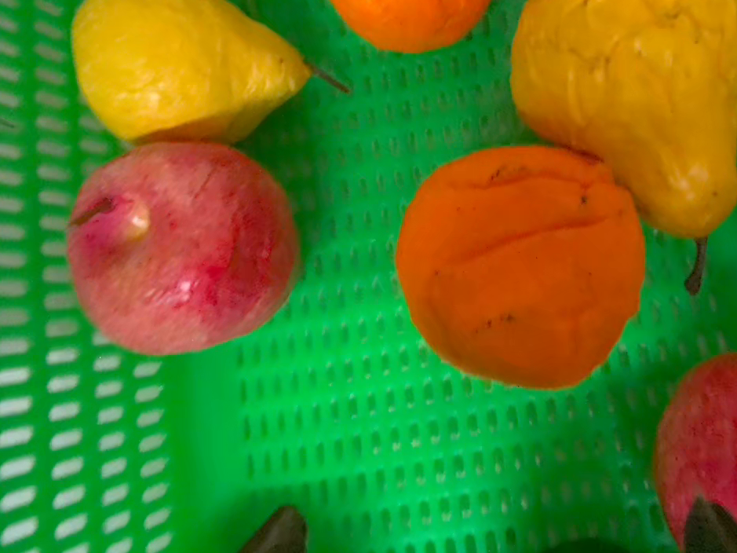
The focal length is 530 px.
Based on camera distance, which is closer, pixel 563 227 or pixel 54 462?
pixel 563 227

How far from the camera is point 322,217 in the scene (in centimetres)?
19.8

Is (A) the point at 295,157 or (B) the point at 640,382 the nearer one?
(B) the point at 640,382

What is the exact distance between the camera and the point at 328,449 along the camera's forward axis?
0.629 ft

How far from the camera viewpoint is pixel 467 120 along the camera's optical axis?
0.182m

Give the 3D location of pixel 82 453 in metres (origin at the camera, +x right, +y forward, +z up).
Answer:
(-0.076, 0.176, -0.045)

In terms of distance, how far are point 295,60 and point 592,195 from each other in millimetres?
110

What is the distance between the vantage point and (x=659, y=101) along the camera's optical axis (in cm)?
11.7

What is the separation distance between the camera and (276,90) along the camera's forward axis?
7.07 inches

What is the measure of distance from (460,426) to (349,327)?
5.0cm

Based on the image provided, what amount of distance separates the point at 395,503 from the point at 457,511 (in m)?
0.020

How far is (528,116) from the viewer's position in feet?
0.476

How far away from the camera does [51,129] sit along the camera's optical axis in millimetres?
182

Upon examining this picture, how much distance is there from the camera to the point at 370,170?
19.3 centimetres

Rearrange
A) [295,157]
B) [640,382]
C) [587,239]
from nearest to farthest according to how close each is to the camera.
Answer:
1. [587,239]
2. [640,382]
3. [295,157]

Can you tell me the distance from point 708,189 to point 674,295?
1.59 inches

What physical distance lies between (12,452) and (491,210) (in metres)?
0.134

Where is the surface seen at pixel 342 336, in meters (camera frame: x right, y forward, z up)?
(-0.007, 0.193, -0.019)

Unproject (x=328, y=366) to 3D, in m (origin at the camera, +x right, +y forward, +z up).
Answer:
(-0.011, 0.194, -0.029)

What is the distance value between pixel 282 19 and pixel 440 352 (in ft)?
0.453

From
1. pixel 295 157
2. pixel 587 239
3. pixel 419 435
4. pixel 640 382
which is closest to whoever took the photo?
pixel 587 239

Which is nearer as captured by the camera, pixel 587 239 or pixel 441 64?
pixel 587 239

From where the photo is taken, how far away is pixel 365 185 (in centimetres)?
19.3
